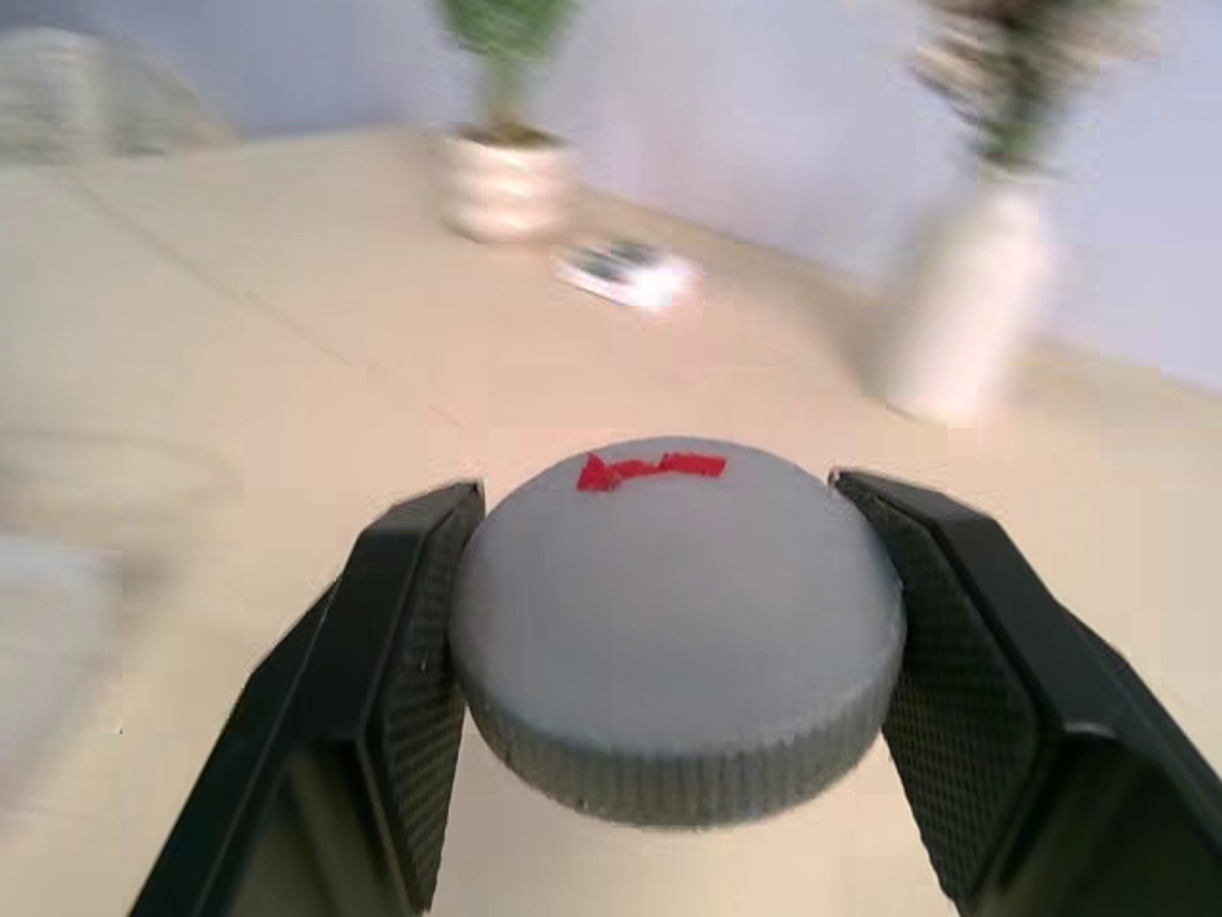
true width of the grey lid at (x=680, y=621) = 45 millimetres
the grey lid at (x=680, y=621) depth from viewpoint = 72 millimetres
